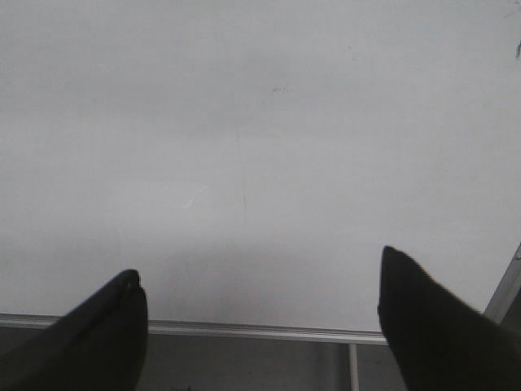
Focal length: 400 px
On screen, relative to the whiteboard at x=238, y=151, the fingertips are lower.
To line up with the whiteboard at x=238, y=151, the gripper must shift left.
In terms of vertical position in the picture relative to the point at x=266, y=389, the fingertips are further up.
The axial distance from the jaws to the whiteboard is 20 centimetres.
